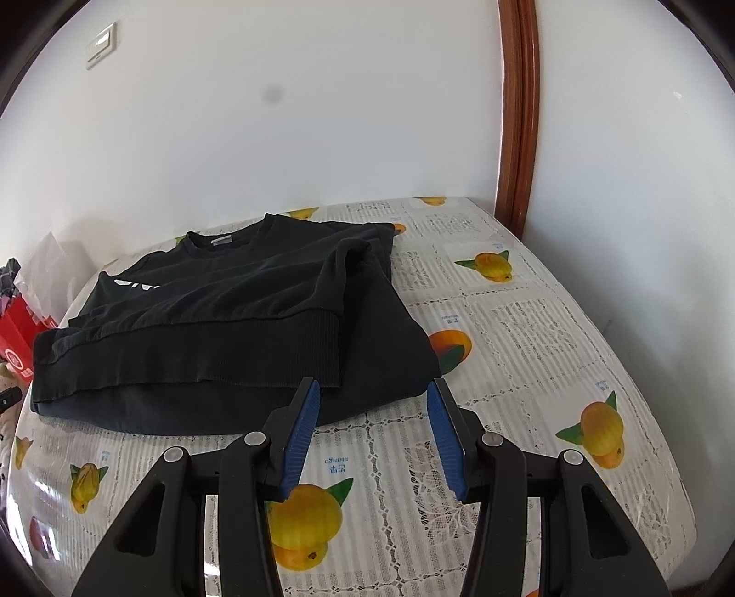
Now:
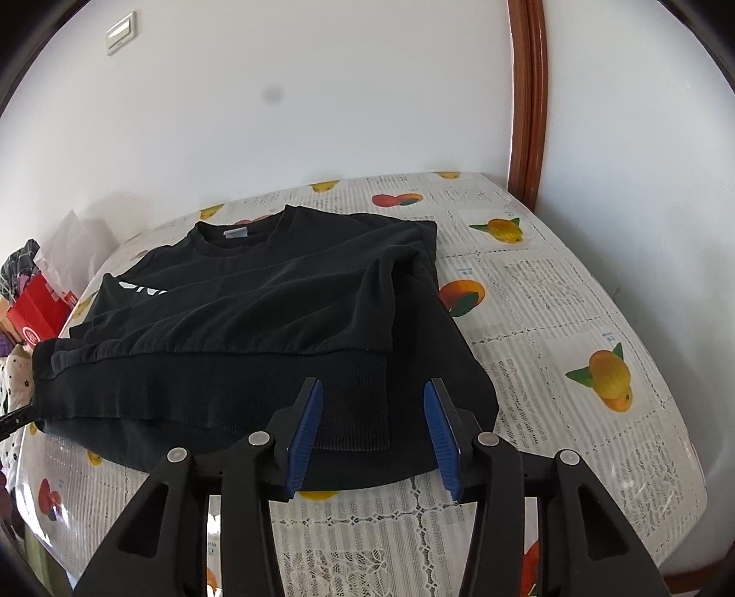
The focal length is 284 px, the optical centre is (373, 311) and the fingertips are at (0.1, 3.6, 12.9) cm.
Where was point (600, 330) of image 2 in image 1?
[594, 379]
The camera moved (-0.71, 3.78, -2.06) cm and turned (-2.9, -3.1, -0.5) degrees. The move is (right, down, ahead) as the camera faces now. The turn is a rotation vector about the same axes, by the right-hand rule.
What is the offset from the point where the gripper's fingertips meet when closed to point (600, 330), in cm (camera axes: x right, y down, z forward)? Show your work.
Same point in image 1: (594, 379)
Lens distortion: too large to triangulate
Depth ≈ 21.7 cm
Right of the camera ≈ 22.8 cm
Down from the camera ≈ 2.0 cm
From the fingertips = (right, down, depth) − fingertips = (22.8, 2.0, 21.7) − (0.1, 3.6, 12.9) = (22.7, -1.6, 8.8) cm
Between the fingers? no
